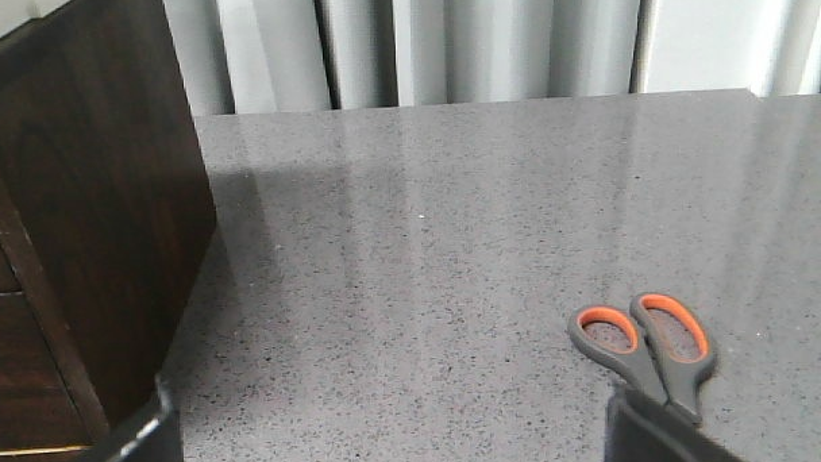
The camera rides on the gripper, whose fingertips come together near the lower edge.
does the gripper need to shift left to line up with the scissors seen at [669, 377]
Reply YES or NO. NO
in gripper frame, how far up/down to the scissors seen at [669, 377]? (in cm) 11.5 cm down
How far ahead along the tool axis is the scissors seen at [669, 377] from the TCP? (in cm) 21.6 cm
